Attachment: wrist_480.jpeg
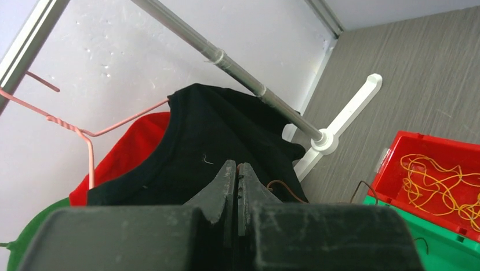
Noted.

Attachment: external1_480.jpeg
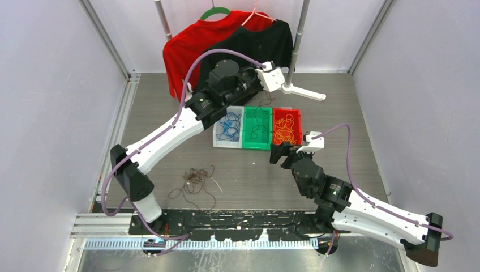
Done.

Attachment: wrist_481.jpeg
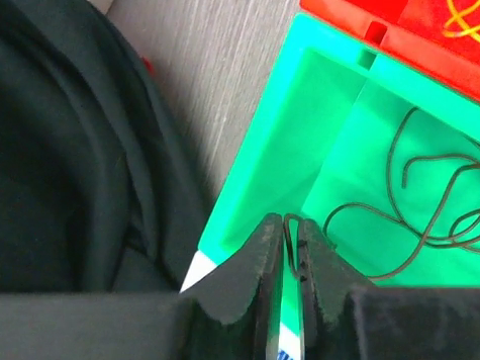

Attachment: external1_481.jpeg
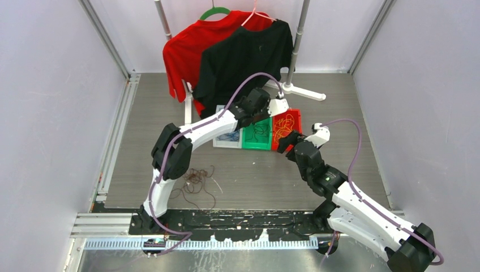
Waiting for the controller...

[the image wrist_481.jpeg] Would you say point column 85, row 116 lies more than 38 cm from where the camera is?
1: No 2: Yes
1
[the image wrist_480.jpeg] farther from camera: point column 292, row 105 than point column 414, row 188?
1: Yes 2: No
1
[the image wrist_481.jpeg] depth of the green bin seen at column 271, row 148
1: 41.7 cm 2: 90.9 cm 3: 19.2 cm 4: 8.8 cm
3
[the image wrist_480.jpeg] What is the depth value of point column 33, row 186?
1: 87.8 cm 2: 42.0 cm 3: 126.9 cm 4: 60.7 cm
2
